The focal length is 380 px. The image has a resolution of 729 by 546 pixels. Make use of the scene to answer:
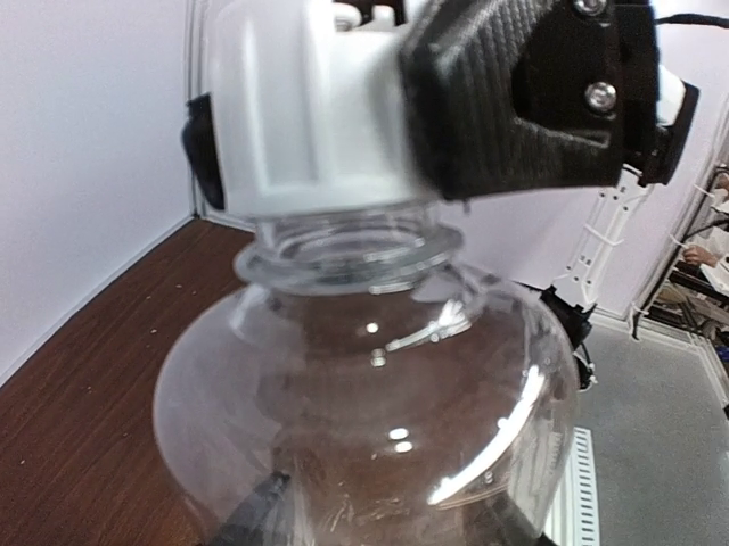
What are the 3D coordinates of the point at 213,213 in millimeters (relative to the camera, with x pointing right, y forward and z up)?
(-370, 817, 164)

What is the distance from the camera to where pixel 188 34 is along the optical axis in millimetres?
600

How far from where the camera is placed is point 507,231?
715 mm

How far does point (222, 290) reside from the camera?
616mm

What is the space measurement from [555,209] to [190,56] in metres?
0.792

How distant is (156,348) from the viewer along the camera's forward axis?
491mm

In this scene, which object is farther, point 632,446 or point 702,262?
point 702,262

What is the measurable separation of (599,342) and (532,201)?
30.2cm

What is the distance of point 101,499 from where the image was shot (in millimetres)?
302

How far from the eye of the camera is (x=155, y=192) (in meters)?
0.679

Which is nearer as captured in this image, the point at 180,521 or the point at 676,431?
the point at 180,521

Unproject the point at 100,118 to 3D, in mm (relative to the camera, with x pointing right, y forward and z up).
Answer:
(-453, 482, 275)

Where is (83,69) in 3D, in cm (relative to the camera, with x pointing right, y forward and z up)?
(-45.1, 41.0, 33.4)

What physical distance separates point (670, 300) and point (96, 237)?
1.321 m

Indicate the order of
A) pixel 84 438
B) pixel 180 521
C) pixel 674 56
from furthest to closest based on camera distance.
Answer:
pixel 674 56 > pixel 84 438 > pixel 180 521

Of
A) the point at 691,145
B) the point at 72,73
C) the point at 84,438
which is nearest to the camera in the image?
the point at 84,438

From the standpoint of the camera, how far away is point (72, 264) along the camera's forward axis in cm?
50.6

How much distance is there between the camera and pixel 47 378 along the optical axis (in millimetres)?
399

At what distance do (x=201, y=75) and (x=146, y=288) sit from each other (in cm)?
45.1

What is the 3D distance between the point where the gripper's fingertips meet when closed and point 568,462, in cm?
47.0

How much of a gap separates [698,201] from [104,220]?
42.52 inches

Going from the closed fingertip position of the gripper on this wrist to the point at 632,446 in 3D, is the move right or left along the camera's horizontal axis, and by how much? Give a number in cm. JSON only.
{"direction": "right", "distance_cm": 39.3}

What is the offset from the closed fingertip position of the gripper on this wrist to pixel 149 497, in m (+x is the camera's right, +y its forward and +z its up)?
(-0.246, 0.231, -0.179)

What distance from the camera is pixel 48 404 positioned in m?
0.369

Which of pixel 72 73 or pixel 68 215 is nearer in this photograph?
pixel 72 73

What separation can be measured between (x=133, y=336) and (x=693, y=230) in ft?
3.250

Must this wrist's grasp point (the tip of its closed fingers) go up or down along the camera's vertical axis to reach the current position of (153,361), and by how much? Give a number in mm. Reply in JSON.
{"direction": "down", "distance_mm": 55}
